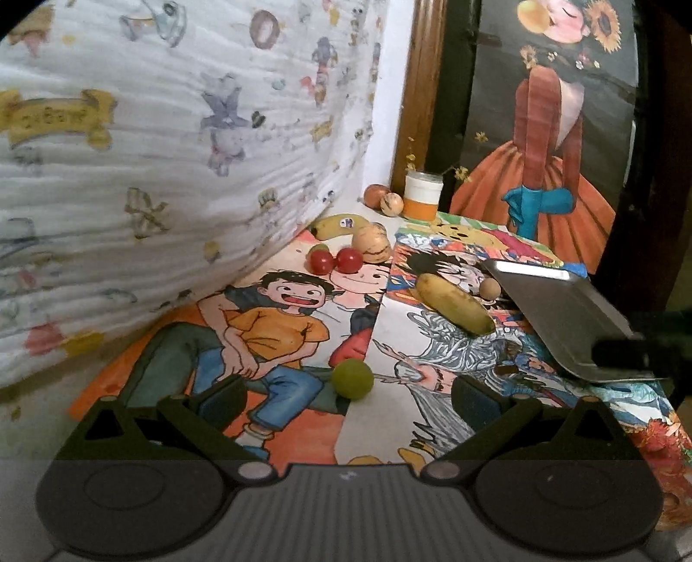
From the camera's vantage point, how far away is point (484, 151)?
0.844 meters

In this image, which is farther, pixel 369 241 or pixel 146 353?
pixel 369 241

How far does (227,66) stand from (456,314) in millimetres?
283

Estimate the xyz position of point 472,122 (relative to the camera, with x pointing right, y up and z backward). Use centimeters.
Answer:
(36.6, 53.7, -81.2)

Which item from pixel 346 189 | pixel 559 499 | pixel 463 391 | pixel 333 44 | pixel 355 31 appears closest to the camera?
pixel 559 499

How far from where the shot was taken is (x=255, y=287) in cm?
30.4

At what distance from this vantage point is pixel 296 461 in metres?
0.149

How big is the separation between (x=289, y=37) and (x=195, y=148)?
0.138 metres

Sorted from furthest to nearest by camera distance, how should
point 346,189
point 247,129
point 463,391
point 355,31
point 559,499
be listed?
point 346,189, point 355,31, point 247,129, point 463,391, point 559,499

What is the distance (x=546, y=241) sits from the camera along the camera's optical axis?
0.912 metres

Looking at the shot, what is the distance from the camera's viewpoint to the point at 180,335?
21.0 cm

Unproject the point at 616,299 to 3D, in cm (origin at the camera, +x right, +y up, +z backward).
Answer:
(98.0, 0.3, -88.6)

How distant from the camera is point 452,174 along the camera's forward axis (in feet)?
2.967

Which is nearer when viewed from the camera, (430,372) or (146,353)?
(146,353)

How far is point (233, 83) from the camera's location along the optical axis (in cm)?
17.4

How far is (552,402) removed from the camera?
0.656 feet

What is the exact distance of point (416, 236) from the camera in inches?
21.45

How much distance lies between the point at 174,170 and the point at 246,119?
78 mm

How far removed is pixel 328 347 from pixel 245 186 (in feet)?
0.462

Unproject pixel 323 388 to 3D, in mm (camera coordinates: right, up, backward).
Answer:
(-18, -57, -203)

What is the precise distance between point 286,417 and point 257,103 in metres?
0.225

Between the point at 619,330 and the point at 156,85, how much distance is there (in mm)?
551

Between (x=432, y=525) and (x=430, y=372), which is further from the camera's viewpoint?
(x=430, y=372)
